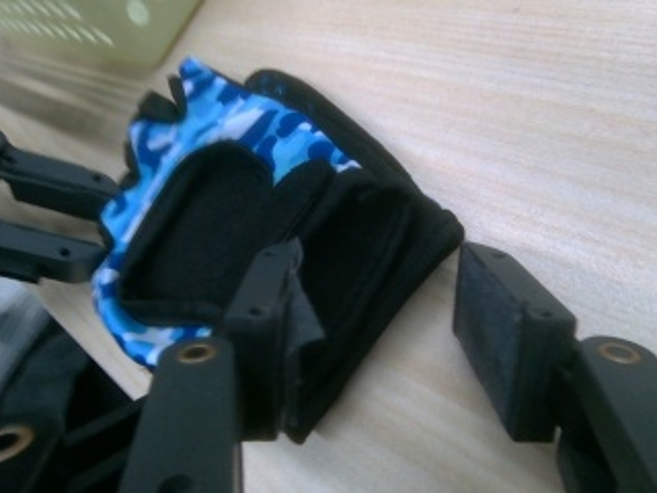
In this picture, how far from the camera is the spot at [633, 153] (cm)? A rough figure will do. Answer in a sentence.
The spot at [633, 153] has a depth from the camera of 11 centimeters.
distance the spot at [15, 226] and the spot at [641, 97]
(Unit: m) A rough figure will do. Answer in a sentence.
Going straight from the spot at [15, 226] to the spot at [641, 97] covers 0.19 meters.
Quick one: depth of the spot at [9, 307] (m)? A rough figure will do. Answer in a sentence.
The depth of the spot at [9, 307] is 1.27 meters.
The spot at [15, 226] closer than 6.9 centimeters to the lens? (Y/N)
N
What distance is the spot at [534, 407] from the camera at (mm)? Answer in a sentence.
From the lens, the spot at [534, 407] is about 70 millimeters away.
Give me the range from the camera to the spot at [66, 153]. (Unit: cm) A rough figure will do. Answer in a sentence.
The distance between the lens and the spot at [66, 153] is 22 centimeters.
